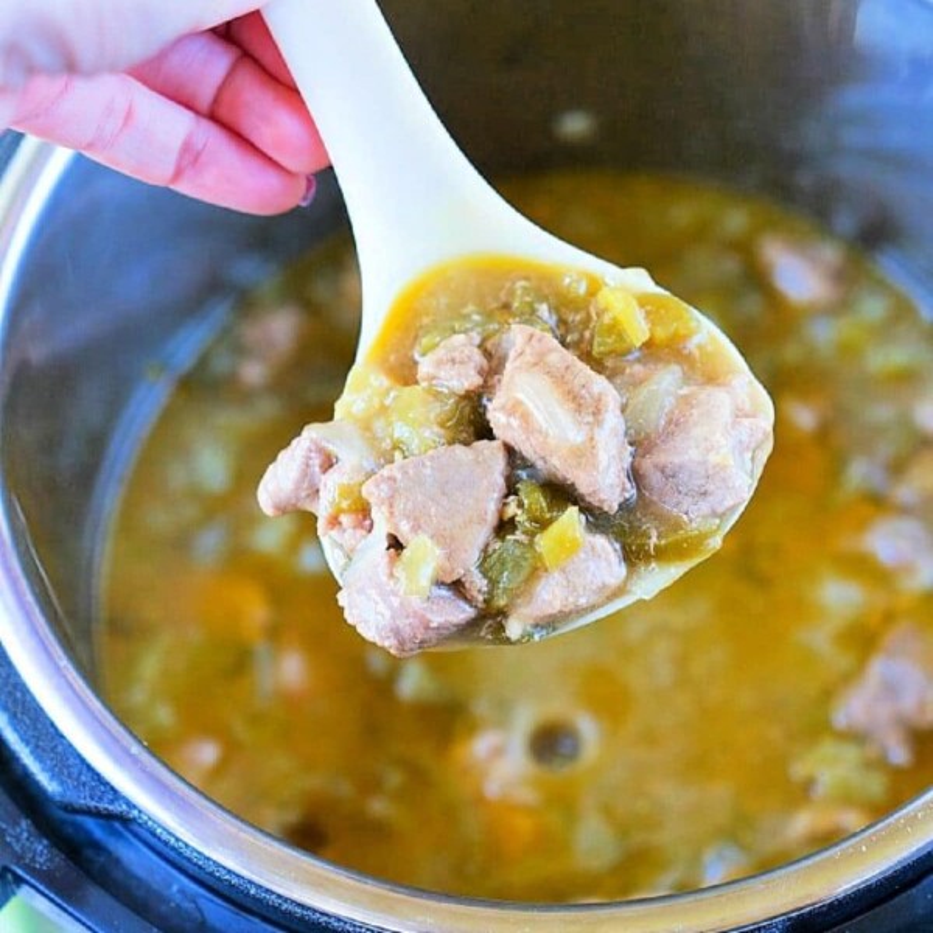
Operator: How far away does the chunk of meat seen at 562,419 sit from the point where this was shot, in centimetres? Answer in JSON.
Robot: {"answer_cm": 30.2}
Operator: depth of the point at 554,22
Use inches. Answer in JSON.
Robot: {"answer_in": 15.5}
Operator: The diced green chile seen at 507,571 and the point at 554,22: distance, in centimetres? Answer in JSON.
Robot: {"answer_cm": 13.7}
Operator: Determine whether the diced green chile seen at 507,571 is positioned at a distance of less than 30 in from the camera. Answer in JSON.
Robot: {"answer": true}
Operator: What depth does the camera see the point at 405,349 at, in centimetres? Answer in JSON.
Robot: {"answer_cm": 33.0}
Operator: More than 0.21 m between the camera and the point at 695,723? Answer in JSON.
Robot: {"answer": true}
